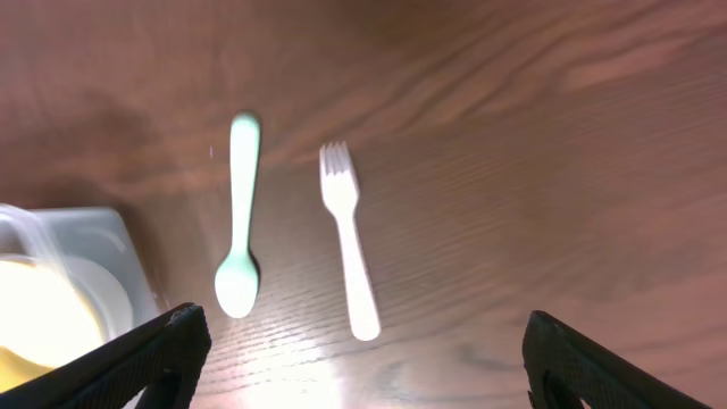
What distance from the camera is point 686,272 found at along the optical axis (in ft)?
1.005

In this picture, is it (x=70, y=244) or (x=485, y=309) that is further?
(x=485, y=309)

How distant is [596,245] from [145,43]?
39.1 centimetres

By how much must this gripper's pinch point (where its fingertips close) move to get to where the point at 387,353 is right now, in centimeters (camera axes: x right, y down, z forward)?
(2.3, 9.0, 21.0)

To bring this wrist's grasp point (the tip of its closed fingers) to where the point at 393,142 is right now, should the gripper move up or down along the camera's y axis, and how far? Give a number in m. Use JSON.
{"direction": "up", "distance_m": 0.082}

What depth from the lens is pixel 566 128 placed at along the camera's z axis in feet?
0.961

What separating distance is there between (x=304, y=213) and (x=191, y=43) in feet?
0.508

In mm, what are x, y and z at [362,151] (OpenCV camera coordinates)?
(2, -40, 290)

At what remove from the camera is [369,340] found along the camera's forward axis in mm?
303

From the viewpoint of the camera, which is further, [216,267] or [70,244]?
[216,267]

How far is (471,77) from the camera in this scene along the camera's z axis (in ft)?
0.942

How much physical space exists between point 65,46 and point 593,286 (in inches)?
18.04

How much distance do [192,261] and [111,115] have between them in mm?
128

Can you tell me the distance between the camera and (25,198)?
28.4 cm

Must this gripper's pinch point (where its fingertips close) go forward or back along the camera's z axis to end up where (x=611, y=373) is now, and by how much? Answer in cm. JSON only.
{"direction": "back", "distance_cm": 3.2}

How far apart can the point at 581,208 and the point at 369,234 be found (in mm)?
174

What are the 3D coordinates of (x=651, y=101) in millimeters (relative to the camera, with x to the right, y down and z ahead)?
(234, -81, 293)

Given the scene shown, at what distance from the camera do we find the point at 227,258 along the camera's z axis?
28.9 centimetres

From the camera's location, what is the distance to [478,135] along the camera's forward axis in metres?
0.291

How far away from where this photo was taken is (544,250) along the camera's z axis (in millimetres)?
301

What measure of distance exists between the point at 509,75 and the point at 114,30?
0.304 meters

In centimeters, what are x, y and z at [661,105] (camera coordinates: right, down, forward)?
(24.2, -7.9, 29.4)

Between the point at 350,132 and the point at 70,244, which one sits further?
the point at 350,132

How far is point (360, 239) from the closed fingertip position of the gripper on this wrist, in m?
0.201

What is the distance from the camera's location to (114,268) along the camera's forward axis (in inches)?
10.52
